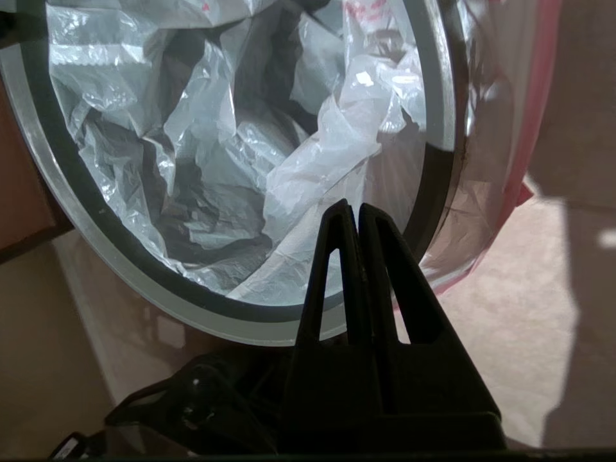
Which one is closer to the lens, the point at (584, 318) or the point at (146, 18), in this image? That would be the point at (146, 18).
What is the depth value of the point at (613, 105)? 0.341 m from the camera.
Tell me the distance between the camera and the point at (86, 148). Its depth is about 0.257 m.
Depth of the point at (272, 239) from the viewer? Around 0.237 m.
How far away from the viewer does the point at (258, 182) sit? That's 0.245 m.
